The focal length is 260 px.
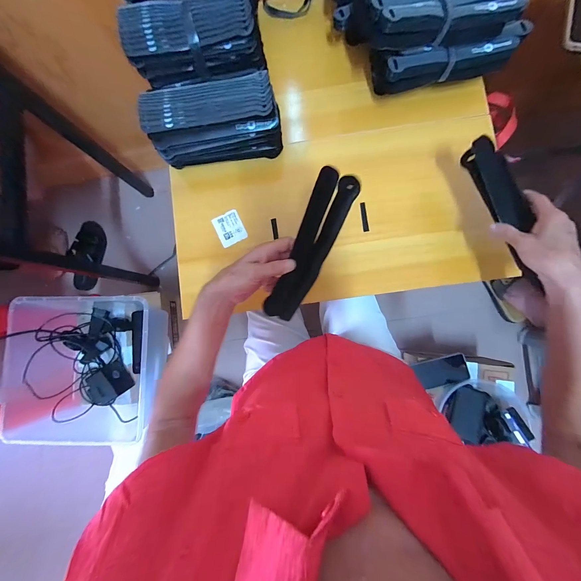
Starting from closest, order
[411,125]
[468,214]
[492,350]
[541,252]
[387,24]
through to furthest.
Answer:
[541,252]
[387,24]
[411,125]
[468,214]
[492,350]

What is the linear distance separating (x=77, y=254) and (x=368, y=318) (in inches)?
44.09

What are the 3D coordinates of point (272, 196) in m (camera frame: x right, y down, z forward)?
(-0.038, -0.196, 0.547)

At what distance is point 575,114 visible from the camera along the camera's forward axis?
24.04 inches

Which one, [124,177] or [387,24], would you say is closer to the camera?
[387,24]

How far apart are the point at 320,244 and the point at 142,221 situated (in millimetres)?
988

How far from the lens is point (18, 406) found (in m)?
0.571

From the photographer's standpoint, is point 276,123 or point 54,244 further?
point 54,244

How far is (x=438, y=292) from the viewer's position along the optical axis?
0.936m

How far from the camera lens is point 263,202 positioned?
0.546m

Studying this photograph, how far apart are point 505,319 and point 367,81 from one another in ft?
2.831

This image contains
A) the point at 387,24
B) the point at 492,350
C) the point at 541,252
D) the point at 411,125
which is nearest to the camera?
the point at 541,252

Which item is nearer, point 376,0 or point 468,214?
point 376,0

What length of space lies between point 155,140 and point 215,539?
499mm

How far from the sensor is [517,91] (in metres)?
0.690

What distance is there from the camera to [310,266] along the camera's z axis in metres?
0.341

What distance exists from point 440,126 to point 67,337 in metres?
0.893

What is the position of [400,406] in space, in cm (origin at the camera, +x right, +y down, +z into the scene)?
(12.2, 12.8, 29.0)

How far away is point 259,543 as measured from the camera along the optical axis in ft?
0.535

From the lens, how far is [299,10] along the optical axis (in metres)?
0.504

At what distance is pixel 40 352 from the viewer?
588 mm

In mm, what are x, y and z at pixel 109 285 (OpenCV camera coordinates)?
(-715, -20, 1031)

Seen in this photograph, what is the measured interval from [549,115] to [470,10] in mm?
488
